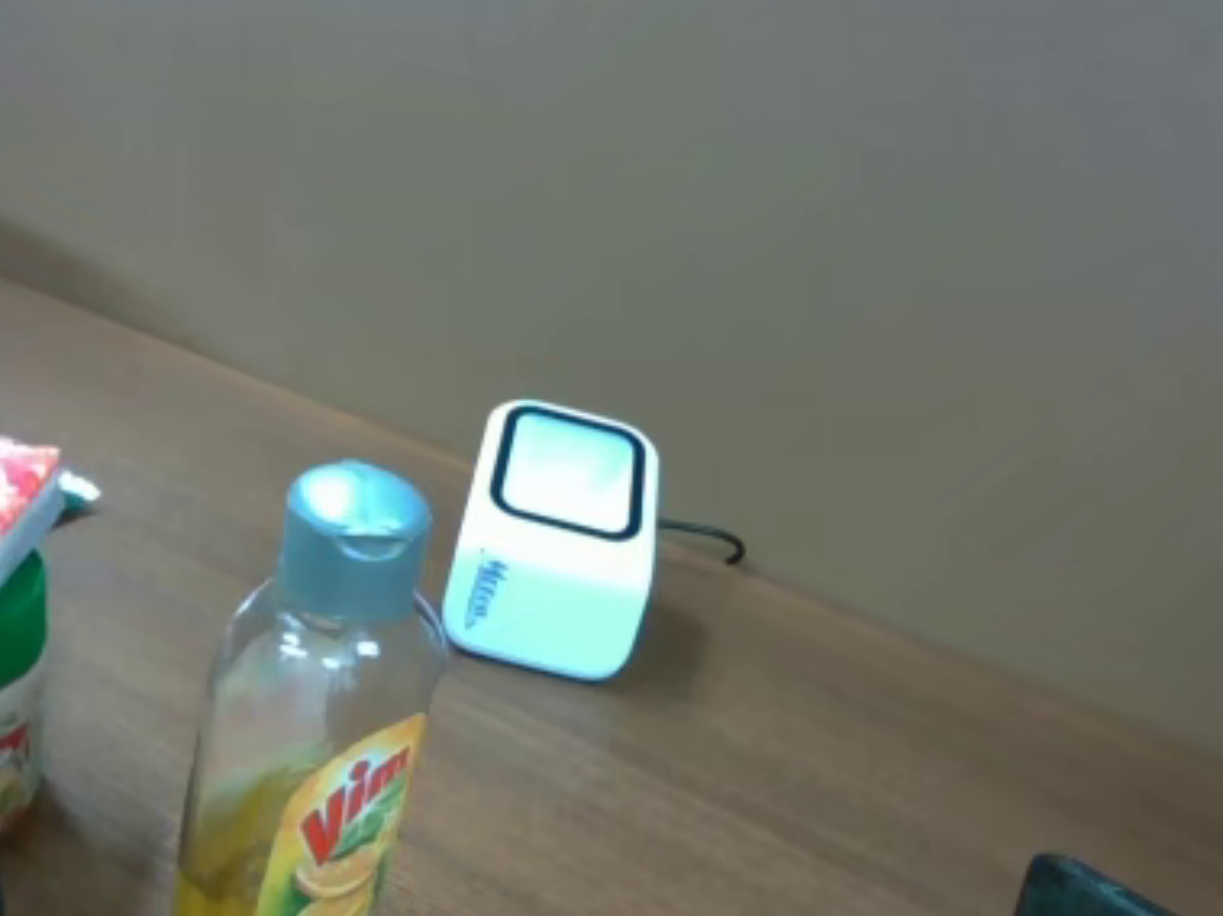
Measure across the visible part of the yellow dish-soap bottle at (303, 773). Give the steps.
Actual size ≈ 4.9 cm
Edge pixels: (198, 748), (405, 798)
Size in the image = √((405 − 198)² + (798 − 748)²) = 213 px
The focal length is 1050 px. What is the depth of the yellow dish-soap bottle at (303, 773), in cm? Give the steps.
Depth = focal length × actual size / size in the image = 1050 × 4.9 / 213 = 24.2 cm
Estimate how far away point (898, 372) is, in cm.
56.8
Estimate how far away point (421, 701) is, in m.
0.241
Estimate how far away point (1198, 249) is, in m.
0.495
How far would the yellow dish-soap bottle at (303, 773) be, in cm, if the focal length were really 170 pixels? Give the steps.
Depth = focal length × actual size / size in the image = 170 × 4.9 / 213 = 3.9 cm
